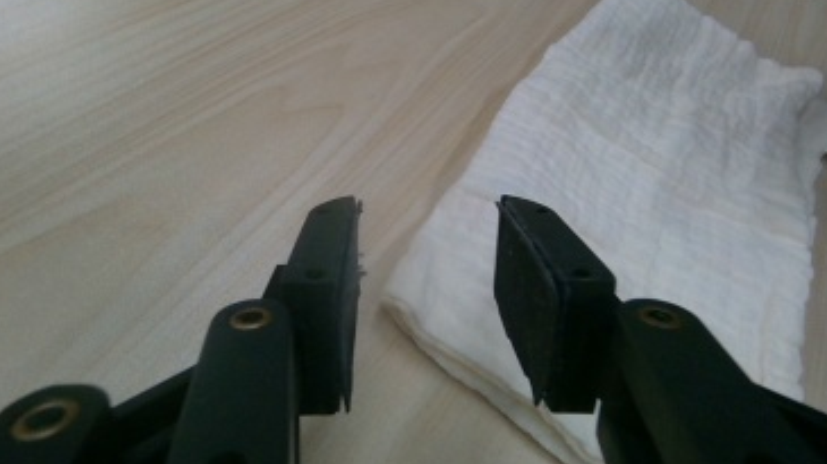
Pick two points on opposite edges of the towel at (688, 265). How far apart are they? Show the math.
Physical span ≈ 14.6 cm
Edges: (490, 132), (800, 341)
Span in the image = √((800 - 490)² + (341 - 132)²) = 374 px
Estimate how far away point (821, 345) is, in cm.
19.4
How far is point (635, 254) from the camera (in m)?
0.192
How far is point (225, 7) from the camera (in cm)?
21.0
